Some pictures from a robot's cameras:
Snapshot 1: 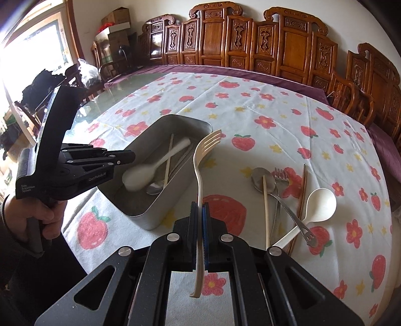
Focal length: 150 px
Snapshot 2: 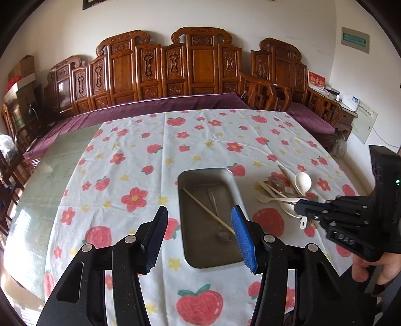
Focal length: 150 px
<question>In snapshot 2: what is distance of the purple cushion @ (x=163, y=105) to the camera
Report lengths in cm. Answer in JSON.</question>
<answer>{"estimate_cm": 102.4}</answer>
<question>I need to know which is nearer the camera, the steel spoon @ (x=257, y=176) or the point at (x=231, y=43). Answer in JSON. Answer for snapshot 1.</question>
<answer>{"estimate": "steel spoon @ (x=257, y=176)"}</answer>
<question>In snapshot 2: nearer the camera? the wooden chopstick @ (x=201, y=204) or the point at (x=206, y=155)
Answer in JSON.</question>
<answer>{"estimate": "wooden chopstick @ (x=201, y=204)"}</answer>
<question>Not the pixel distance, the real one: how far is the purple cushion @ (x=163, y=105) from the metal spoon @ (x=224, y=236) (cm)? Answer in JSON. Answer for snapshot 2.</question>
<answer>{"estimate_cm": 100.4}</answer>
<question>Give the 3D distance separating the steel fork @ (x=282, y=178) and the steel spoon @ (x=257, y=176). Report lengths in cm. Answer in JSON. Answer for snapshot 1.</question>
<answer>{"estimate_cm": 4.4}</answer>
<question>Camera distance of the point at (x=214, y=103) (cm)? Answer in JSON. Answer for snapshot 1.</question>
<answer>{"estimate_cm": 42.9}</answer>
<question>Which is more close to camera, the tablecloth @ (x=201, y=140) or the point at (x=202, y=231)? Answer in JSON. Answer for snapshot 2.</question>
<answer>{"estimate": "point at (x=202, y=231)"}</answer>
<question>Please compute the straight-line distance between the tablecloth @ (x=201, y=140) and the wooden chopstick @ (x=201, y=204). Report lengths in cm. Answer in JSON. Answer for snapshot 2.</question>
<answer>{"estimate_cm": 25.4}</answer>
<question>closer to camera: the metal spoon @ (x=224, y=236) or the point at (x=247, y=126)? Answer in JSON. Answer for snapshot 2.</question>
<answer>{"estimate": "metal spoon @ (x=224, y=236)"}</answer>
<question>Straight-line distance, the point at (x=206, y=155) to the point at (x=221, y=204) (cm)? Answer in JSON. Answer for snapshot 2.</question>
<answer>{"estimate_cm": 17.5}</answer>
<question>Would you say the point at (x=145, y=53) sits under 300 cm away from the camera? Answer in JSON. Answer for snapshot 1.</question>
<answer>{"estimate": true}</answer>
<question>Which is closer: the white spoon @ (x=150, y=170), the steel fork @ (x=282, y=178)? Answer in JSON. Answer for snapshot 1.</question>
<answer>{"estimate": "steel fork"}</answer>
